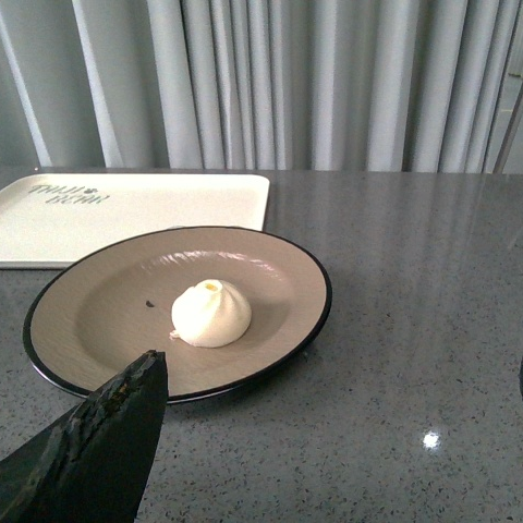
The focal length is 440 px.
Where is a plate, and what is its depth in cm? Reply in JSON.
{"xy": [100, 313], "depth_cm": 33.8}
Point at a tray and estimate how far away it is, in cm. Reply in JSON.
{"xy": [48, 220], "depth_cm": 54.8}
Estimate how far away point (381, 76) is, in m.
0.680
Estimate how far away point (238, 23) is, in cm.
62.1
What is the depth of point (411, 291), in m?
0.421
